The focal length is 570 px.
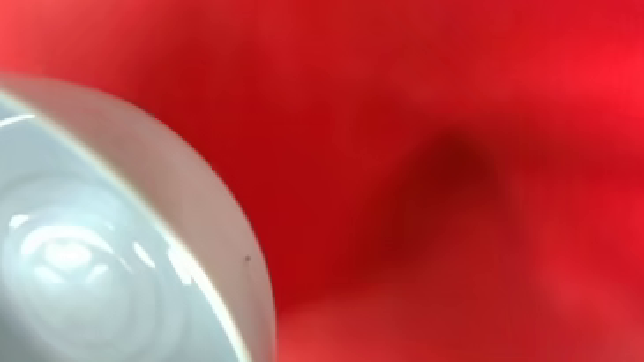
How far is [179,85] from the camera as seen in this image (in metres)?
0.163

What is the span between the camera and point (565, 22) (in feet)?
0.460

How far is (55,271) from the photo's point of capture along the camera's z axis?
5.02 inches

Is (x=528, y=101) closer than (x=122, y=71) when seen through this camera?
Yes

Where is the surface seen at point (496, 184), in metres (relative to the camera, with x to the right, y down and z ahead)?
(0.043, 0.001, 0.149)

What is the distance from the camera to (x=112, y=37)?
0.540ft

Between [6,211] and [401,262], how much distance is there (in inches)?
3.95

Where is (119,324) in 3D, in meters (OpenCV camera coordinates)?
(-0.048, 0.033, 0.129)

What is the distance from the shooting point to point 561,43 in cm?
14.1

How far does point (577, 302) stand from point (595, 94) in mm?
51

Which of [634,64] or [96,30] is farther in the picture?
[96,30]

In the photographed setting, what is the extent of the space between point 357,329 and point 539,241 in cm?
5.3

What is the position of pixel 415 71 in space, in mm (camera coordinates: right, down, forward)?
(23, -27, 149)

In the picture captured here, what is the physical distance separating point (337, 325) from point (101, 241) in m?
0.073

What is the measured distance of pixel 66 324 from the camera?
5.16 inches

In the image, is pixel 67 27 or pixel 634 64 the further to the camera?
pixel 67 27

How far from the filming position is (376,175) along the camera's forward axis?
15.5cm

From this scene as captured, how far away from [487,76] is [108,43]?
4.18 inches

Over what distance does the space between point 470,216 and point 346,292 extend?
3.9 cm

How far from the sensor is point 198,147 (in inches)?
6.47

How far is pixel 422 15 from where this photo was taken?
0.481 ft
